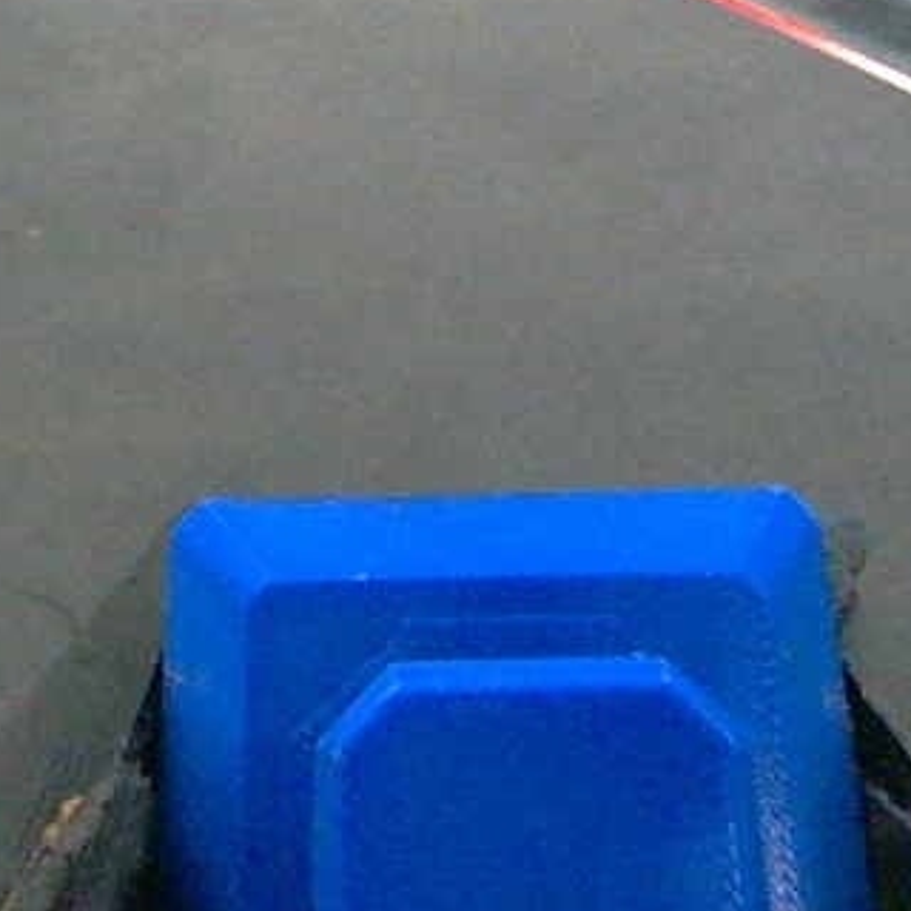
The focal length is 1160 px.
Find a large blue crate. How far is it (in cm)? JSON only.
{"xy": [513, 730], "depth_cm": 6.4}
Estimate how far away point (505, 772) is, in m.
0.06
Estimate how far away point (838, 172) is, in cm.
71.0
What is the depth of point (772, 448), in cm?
46.2
